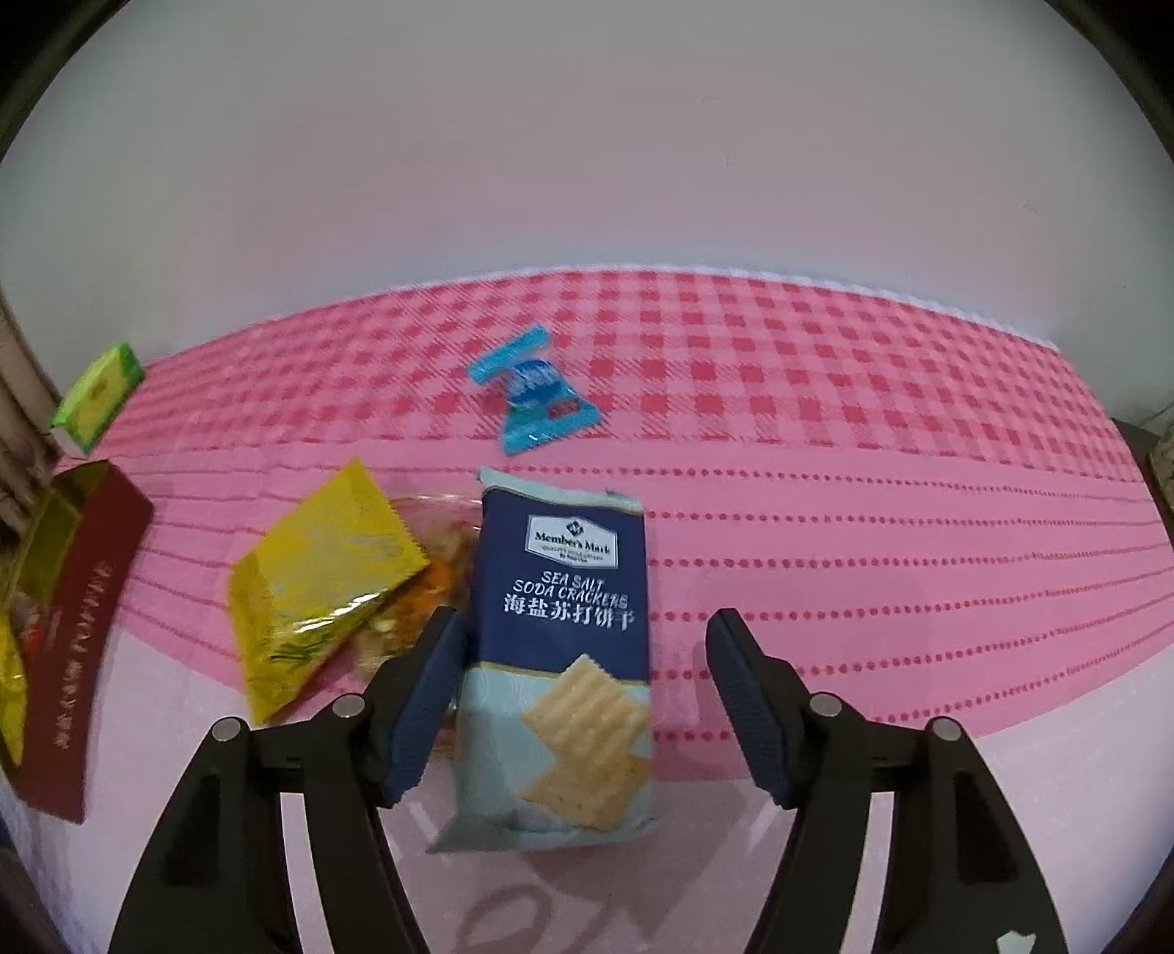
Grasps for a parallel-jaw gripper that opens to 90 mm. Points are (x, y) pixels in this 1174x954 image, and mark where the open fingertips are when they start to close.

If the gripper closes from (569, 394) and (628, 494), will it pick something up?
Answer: No

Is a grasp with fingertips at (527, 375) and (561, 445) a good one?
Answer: Yes

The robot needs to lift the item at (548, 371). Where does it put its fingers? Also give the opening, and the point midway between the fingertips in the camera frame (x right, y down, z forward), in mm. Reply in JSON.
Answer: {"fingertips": [[481, 427], [580, 387]], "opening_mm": 50, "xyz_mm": [-24, -41, 201]}

